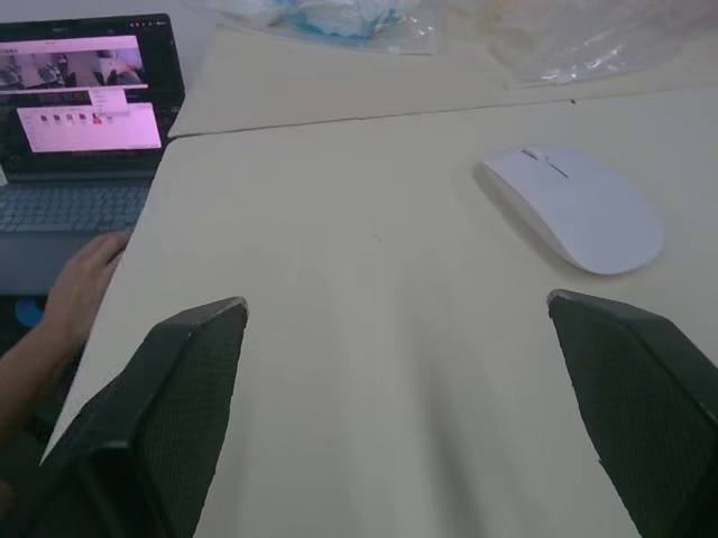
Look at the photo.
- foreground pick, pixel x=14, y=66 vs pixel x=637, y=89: Pixel x=637, y=89
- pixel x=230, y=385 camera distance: 0.089m
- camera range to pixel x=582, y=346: 0.087m
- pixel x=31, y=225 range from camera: 0.642m
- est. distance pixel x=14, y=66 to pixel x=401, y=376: 0.759m
